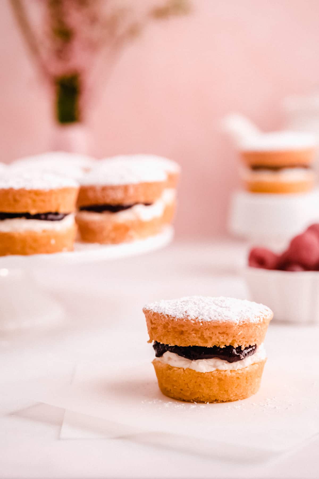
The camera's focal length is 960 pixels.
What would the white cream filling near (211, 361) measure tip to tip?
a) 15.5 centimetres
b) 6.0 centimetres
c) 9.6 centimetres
b
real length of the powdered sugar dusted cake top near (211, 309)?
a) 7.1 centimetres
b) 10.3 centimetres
a
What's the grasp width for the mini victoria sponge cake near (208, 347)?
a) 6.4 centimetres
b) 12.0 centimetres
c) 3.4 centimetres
a
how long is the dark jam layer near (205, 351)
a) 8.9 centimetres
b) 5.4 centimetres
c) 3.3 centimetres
b
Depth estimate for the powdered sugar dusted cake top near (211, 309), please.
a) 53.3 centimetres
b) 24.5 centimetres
a
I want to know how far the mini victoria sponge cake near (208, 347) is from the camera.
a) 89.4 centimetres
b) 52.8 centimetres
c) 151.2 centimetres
b
